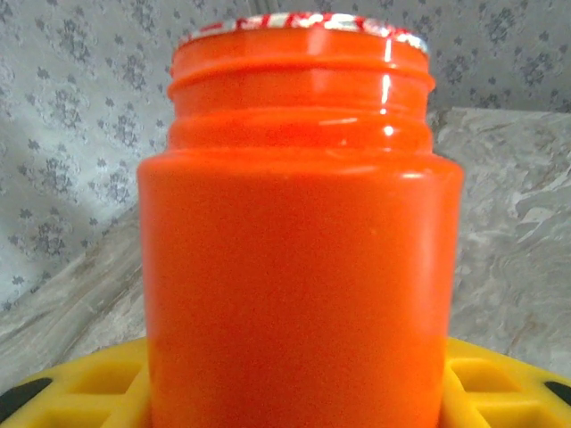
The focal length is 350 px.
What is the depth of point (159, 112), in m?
0.566
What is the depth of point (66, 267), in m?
0.469
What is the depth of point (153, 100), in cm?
55.5
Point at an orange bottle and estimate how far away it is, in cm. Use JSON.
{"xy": [300, 201], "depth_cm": 4.5}
